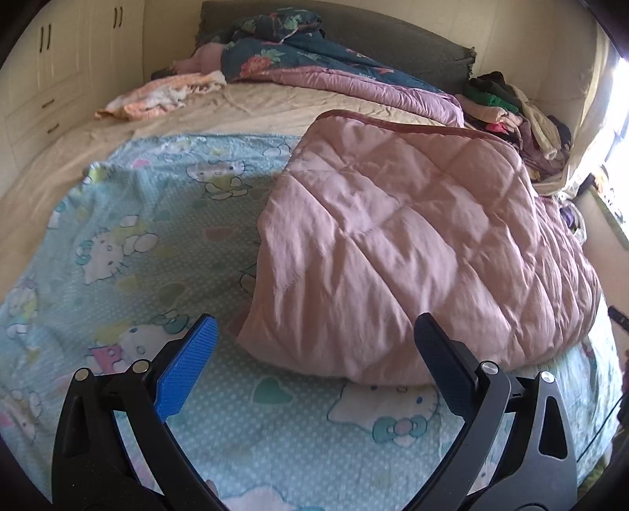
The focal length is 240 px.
Estimate the extra distance from the camera to the light blue cartoon-print sheet at x=130, y=244 compared with the spot at x=379, y=442.
Answer:
Approximately 0.087 m.
Estimate the extra distance from the camera to the dark floral duvet at x=315, y=55 compared with the small peach cloth at x=165, y=94.
Answer:
Approximately 0.284 m.
Estimate the extra distance from the camera to the spot at x=179, y=219 compared with the folded pink quilted garment at x=405, y=252.
Answer:
Approximately 0.114 m.
Estimate the extra distance from the camera to the spot at x=298, y=70 compared with the spot at x=213, y=128.
Answer:
Approximately 0.371 m.
Estimate the extra distance from the camera to the spot at x=416, y=203 compared with the spot at x=202, y=373.
Answer:
Approximately 0.035 m.
What's the length of the vector from the light blue cartoon-print sheet at x=130, y=244 to the small peach cloth at x=165, y=94?
Answer:
Approximately 0.699 m.
How far from the camera would you say the spot at x=226, y=252 is?
Answer:
Approximately 0.241 m.
